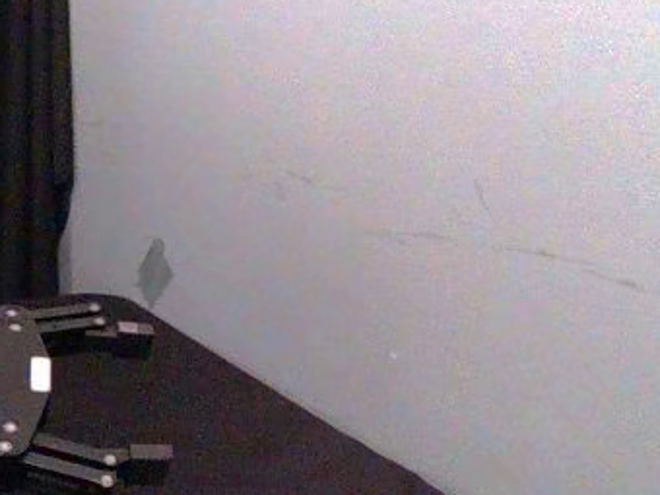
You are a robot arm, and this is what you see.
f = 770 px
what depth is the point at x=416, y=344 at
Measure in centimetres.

About 54.0 centimetres.

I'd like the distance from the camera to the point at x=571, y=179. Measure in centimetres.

It's roughly 44.9 centimetres from the lens.

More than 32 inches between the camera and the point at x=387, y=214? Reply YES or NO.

NO

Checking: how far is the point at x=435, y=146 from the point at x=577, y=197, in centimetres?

Best guess: 10.5 centimetres.

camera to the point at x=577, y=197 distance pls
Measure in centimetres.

Around 44.7 centimetres.

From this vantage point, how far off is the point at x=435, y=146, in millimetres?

About 516 millimetres from the camera.

